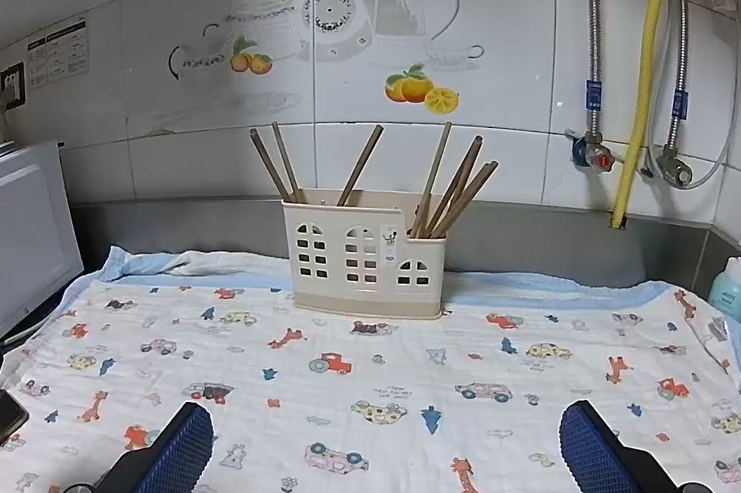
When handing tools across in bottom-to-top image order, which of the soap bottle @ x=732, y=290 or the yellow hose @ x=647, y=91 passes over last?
the yellow hose
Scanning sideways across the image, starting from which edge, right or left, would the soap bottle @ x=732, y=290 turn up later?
left
